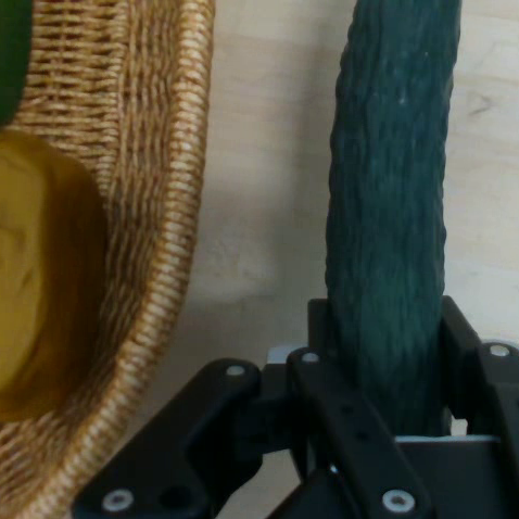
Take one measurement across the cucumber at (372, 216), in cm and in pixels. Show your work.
Physical size ≈ 3.0 cm
Endpoints: (328, 215), (443, 218)
Size in the image = √((443 − 328)² + (218 − 215)²) = 115 px
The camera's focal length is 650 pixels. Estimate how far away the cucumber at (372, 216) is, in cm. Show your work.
Depth = focal length × physical size / size in the image = 650 × 3.0 / 115 = 17.0 cm
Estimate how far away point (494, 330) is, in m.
0.241
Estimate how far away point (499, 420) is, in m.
0.114
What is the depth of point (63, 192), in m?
0.208
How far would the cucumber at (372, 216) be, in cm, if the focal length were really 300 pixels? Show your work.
Depth = focal length × physical size / size in the image = 300 × 3.0 / 115 = 7.8 cm
